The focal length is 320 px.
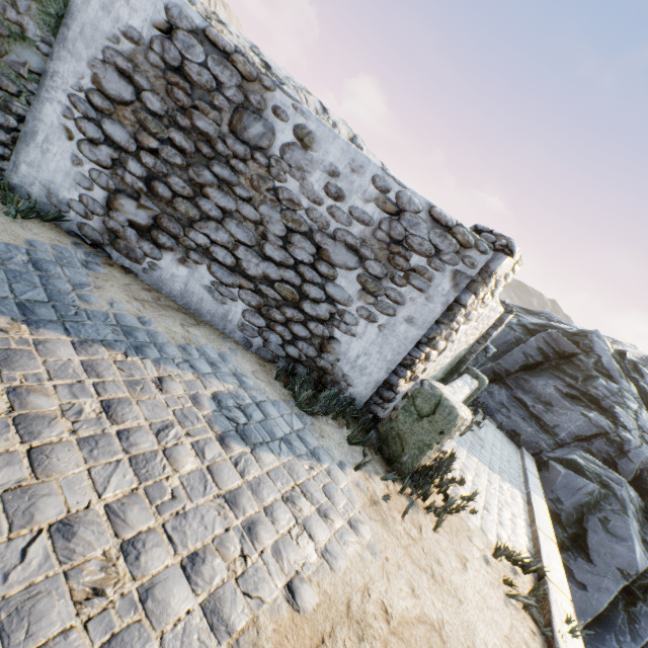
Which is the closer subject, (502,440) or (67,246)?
(67,246)

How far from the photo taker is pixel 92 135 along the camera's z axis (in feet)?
12.6

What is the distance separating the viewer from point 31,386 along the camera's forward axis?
7.28 feet

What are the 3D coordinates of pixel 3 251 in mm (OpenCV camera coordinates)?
(-3102, -701, 3137)

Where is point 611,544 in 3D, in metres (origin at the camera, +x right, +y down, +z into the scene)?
(7.01, 5.38, 7.91)

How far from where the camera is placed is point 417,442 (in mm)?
4148

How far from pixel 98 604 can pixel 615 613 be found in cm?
1140

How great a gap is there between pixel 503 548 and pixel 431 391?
6.79 ft

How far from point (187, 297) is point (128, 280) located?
28.3 inches

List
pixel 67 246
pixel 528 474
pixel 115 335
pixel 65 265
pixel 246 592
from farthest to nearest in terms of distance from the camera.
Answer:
pixel 528 474 → pixel 67 246 → pixel 65 265 → pixel 115 335 → pixel 246 592

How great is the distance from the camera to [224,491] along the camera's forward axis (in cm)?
247

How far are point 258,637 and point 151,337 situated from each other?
8.94 ft

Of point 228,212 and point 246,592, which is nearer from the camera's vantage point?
point 246,592

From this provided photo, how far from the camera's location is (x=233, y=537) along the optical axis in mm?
2223

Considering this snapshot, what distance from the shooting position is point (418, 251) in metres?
4.14

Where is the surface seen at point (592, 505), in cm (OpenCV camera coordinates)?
(698, 472, 841)

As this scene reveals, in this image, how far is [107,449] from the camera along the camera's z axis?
2.19m

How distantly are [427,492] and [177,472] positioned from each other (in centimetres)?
299

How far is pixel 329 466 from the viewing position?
3.53m

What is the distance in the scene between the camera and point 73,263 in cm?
368

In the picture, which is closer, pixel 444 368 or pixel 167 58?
pixel 167 58

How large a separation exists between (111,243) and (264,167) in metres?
2.22

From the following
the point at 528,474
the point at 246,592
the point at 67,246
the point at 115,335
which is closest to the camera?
the point at 246,592
